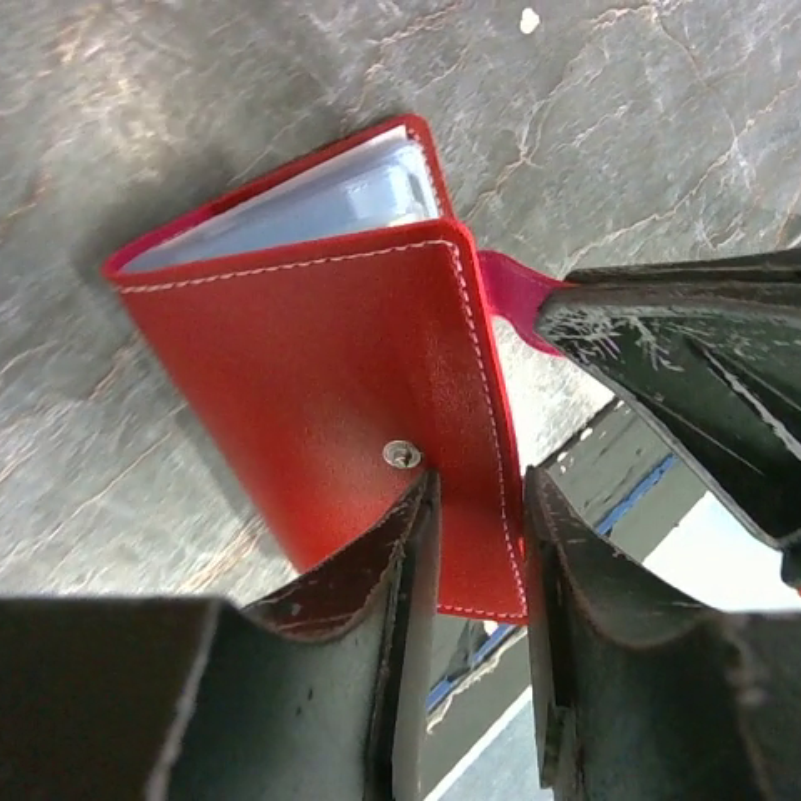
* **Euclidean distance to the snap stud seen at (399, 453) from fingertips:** 2.0 centimeters.
